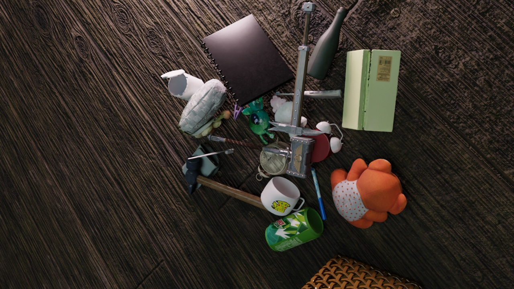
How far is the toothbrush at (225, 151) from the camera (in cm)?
105.2
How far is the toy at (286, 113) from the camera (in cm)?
98.8
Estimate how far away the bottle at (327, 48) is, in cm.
89.5
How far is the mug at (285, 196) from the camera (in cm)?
99.8
